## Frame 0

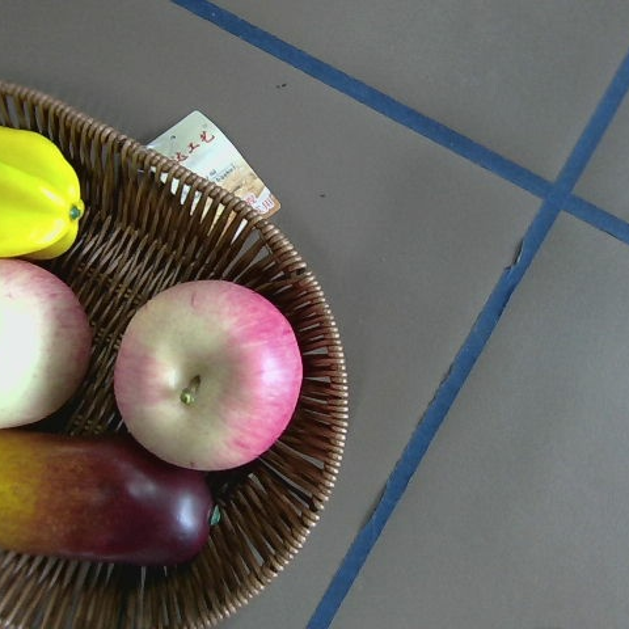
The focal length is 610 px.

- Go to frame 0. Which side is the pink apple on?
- Left
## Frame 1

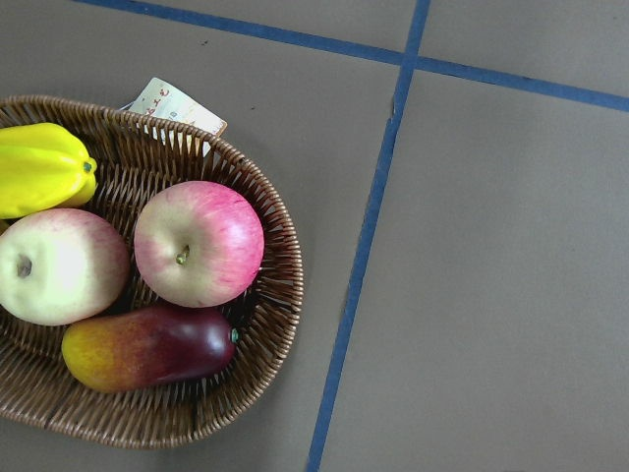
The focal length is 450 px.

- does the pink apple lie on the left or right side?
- Left
